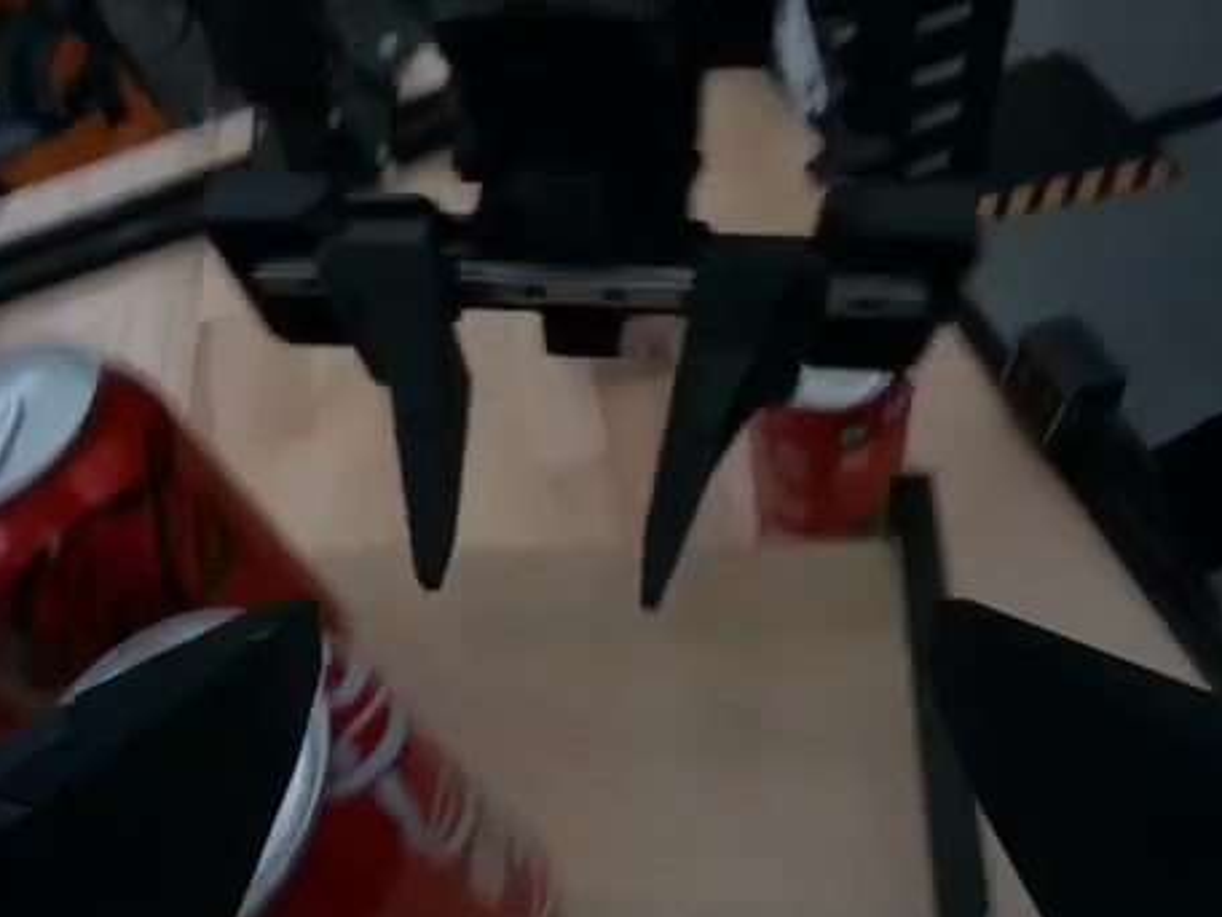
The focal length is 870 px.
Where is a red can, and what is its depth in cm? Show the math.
Position in the image: (60, 505)
Endpoints: (9, 621), (203, 448)
Size in the image = √((203 - 9)² + (621 - 448)²) = 260 px
True size ≈ 5.8 cm
Distance = focal length · true size / size in the image = 870 · 5.8 / 260 = 19.4 cm
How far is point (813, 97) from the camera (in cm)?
62.4
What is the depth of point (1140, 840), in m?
0.074
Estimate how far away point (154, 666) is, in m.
0.083
